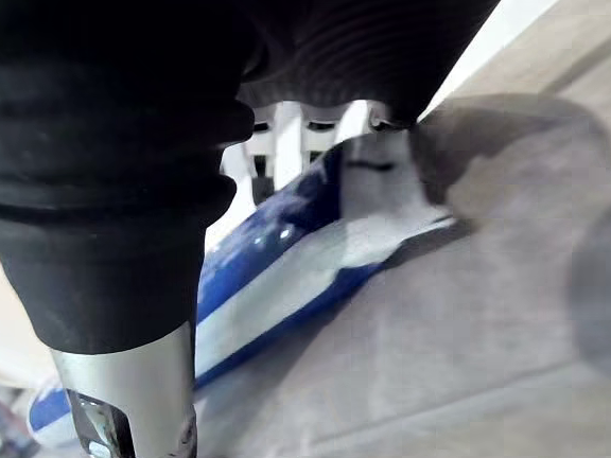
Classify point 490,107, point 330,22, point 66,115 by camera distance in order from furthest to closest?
point 490,107, point 330,22, point 66,115

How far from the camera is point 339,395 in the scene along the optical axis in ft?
0.228

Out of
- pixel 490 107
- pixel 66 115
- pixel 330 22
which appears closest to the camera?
pixel 66 115

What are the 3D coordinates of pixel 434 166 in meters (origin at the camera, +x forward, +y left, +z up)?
(0.086, -0.033, 0.016)

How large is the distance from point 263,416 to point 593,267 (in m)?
0.069

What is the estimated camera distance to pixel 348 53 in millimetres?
70

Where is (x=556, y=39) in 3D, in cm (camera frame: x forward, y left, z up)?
(7.8, -5.7, 4.3)

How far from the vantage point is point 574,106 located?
0.072 meters

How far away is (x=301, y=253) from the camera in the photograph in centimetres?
8.4

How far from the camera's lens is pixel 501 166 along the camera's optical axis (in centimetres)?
7.7

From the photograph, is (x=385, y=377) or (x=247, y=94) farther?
(x=247, y=94)

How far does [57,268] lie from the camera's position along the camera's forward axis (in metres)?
0.045

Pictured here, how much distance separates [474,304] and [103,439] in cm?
7.9

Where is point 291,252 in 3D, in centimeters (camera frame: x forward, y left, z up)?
(8.5, 0.4, -0.6)

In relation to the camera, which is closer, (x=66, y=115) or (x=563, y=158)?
(x=66, y=115)

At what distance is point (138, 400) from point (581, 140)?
104 millimetres

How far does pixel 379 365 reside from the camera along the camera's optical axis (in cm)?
6.8

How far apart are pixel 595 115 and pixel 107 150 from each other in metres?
0.091

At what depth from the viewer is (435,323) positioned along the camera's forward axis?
0.067 metres

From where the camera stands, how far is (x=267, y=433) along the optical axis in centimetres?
7.0

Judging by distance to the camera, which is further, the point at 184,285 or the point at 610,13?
the point at 610,13

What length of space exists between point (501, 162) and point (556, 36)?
0.032 metres

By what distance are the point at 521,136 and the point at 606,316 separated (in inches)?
1.83
